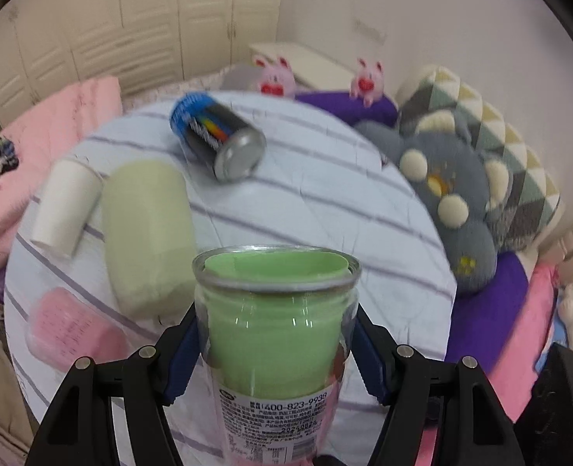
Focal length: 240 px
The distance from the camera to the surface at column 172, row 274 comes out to 13 cm.
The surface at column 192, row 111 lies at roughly 22 cm from the camera.
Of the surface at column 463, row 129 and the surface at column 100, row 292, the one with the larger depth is the surface at column 463, row 129.
